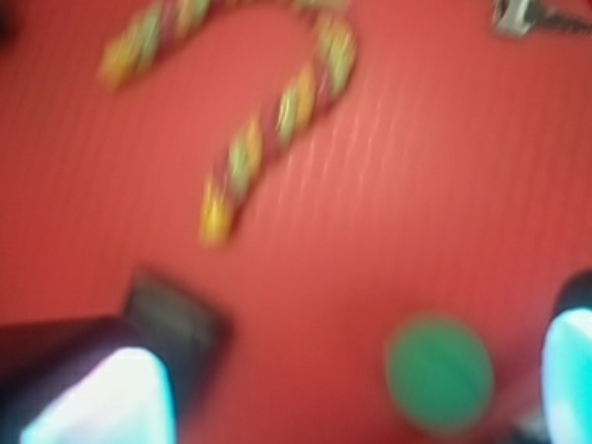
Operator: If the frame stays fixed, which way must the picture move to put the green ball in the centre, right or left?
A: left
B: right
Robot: A
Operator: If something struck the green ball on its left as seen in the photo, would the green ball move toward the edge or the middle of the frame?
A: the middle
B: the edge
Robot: B
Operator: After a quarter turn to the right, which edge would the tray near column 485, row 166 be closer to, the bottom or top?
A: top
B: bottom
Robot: B
